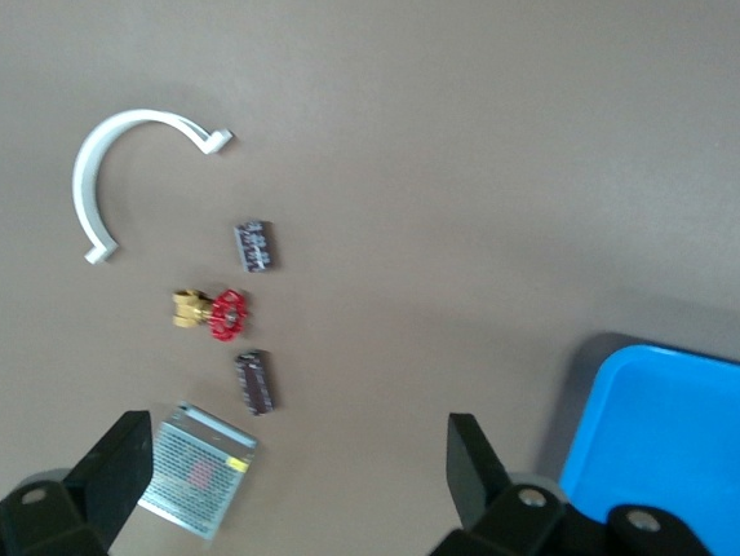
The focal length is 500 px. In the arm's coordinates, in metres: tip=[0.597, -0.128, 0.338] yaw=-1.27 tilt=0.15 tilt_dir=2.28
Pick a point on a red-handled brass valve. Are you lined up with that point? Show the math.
Red-handled brass valve: at (213, 313)
Where the gripper would land: (367, 262)
Error right in the image ≈ -0.146 m
Error up in the image ≈ -0.043 m
Image right, in the arm's axes = (cos(yaw), sin(yaw)) = (cos(-1.27), sin(-1.27)) = (0.296, -0.955)
Image up, in the arm's axes = (-sin(yaw), cos(yaw)) = (0.955, 0.296)
Move = error right × image right + error up × image up = -0.146 × (0.296, -0.955) + (-0.043) × (0.955, 0.296) = (-0.084, 0.127) m
Goal = tip + move = (0.597, -0.128) + (-0.084, 0.127) = (0.513, -0.001) m
Distance to move = √((-0.084)² + 0.127²) = 0.152 m
Lined up (within 0.02 m)? 0.152 ≥ 0.02, so no
